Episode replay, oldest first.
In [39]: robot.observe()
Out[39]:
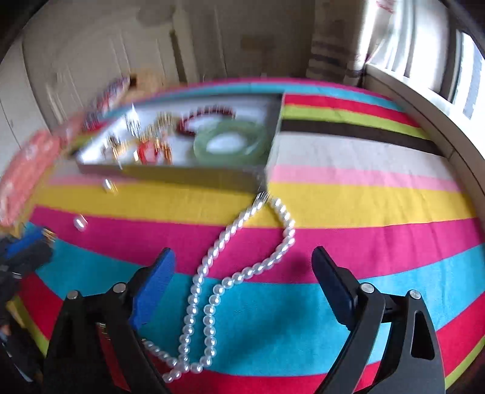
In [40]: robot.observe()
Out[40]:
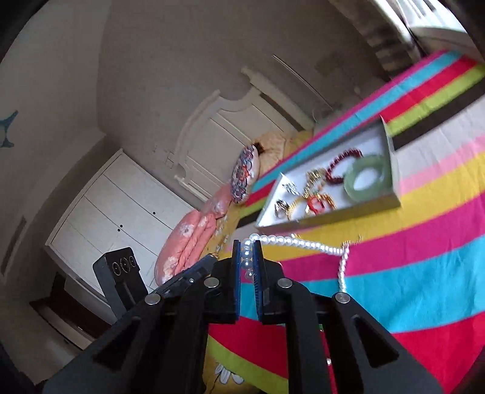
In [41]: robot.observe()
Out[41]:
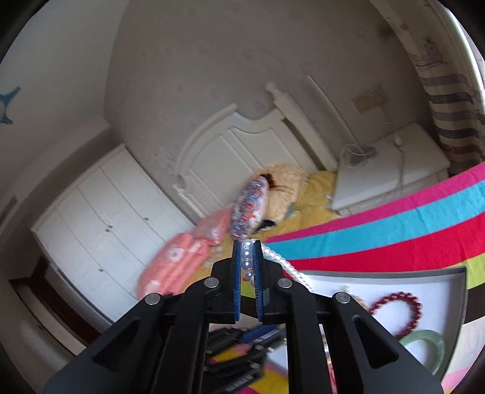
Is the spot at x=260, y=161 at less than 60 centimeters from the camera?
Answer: No
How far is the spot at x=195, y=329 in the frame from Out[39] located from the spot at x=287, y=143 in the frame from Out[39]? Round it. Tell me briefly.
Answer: Looks like 20 centimeters.
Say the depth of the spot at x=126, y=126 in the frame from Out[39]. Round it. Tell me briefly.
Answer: It's 29 centimeters away.
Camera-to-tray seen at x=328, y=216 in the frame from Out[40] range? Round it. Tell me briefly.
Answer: It's roughly 24 centimeters from the lens.
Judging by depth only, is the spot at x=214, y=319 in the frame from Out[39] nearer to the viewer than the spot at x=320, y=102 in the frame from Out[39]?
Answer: Yes
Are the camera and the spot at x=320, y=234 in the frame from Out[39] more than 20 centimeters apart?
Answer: No
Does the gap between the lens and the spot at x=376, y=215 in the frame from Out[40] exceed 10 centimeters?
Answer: Yes
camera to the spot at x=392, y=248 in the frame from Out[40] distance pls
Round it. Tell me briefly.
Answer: It's 15 centimeters away.
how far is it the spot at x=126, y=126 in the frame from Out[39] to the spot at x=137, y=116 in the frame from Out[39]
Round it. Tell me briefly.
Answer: approx 3 centimeters
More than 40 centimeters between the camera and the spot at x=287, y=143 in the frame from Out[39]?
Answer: No
